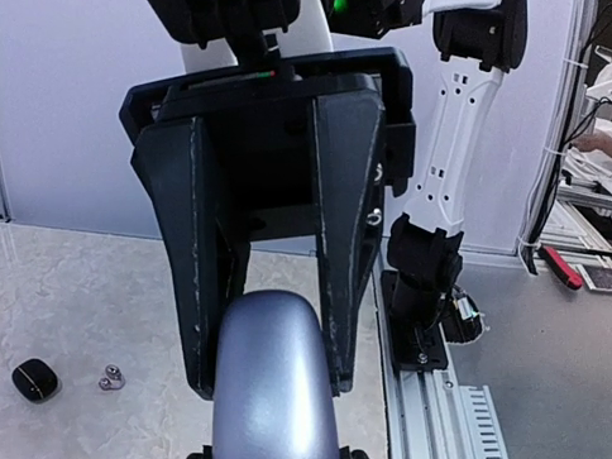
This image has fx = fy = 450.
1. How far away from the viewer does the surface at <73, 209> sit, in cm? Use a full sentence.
The camera is separated from the surface at <73, 209> by 77.6 centimetres.
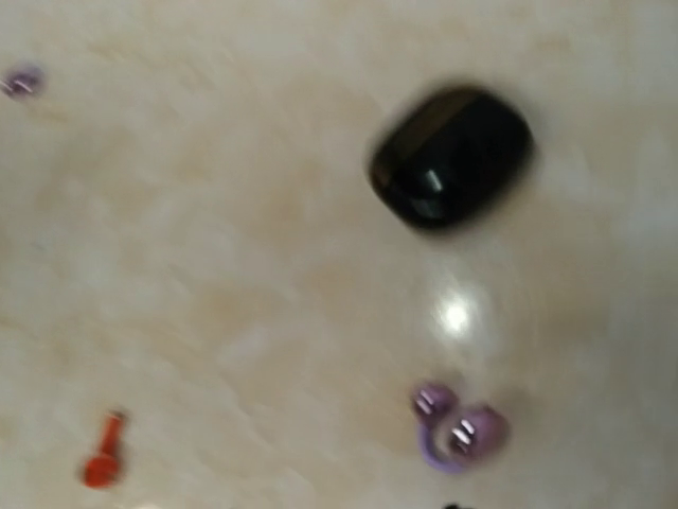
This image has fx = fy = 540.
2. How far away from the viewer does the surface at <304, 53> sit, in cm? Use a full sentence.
The camera is separated from the surface at <304, 53> by 23.2 centimetres.
